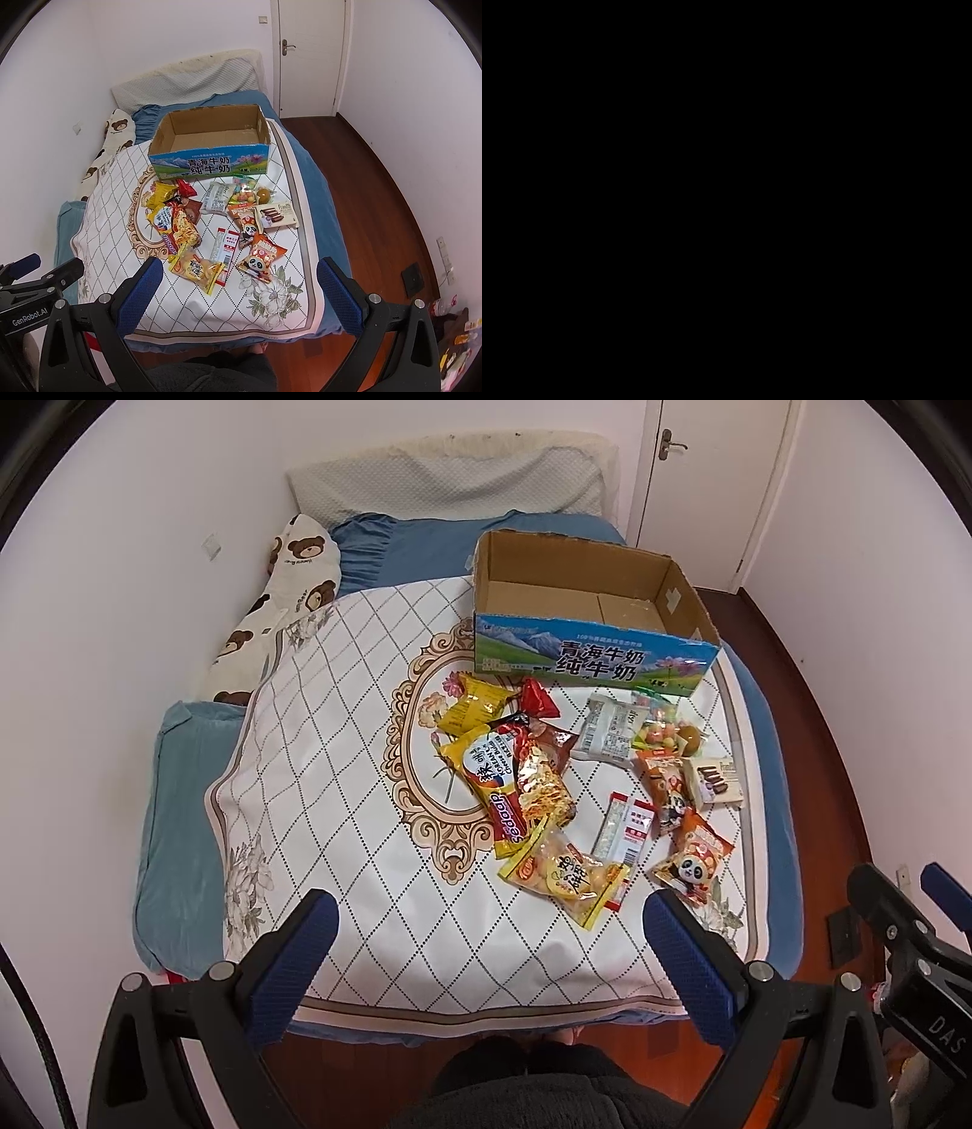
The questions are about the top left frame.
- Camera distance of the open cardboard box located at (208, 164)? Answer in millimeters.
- ~512mm
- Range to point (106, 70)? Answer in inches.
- ~44.9in
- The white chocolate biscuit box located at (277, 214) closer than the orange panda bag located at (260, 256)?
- No
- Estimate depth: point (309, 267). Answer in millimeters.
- ~443mm
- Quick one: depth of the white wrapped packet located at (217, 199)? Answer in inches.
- ~20.5in
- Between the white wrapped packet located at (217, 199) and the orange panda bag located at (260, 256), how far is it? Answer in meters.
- ~0.200m
